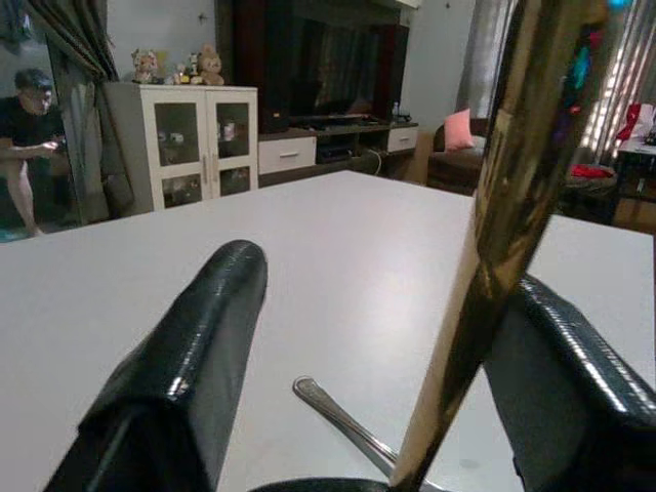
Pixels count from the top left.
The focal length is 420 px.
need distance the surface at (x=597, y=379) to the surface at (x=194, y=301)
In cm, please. ~7 cm.
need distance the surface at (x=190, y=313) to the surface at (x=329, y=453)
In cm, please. ~26 cm.
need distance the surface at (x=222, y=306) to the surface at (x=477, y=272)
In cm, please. ~4 cm.
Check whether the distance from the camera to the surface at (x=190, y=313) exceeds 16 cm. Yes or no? No.
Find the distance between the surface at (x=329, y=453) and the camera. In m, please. ~0.29 m.
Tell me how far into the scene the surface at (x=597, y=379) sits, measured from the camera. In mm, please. ~63 mm.
